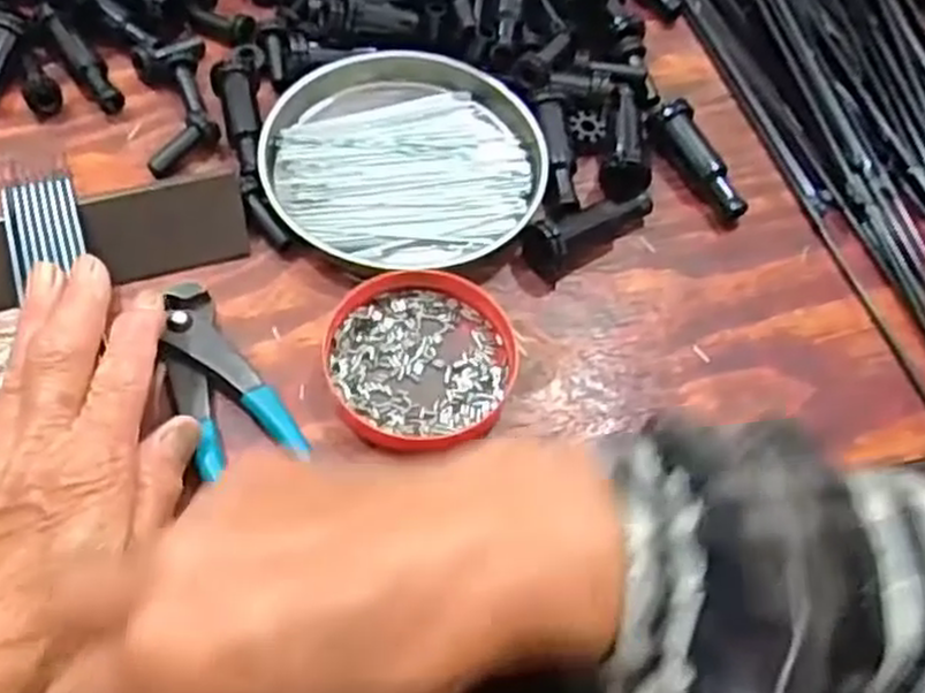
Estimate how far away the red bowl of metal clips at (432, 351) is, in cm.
37.2
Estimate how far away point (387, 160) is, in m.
0.412
